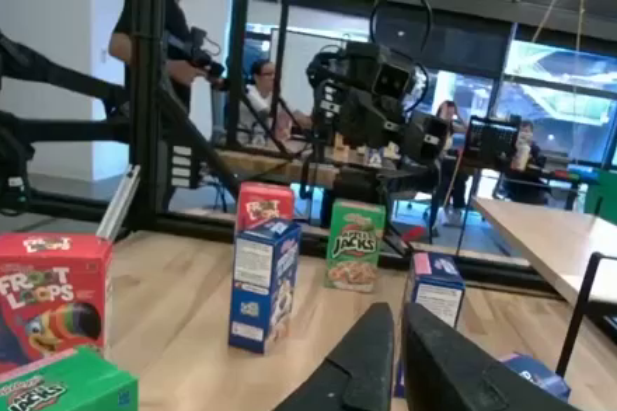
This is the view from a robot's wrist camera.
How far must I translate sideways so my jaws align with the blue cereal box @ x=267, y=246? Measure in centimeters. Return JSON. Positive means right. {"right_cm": -10.0}
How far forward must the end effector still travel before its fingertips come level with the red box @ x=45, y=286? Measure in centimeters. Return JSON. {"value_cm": 20.4}
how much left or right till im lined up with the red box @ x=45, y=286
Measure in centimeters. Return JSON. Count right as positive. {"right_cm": -24.4}
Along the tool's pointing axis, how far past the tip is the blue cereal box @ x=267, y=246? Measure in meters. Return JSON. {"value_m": 0.306}
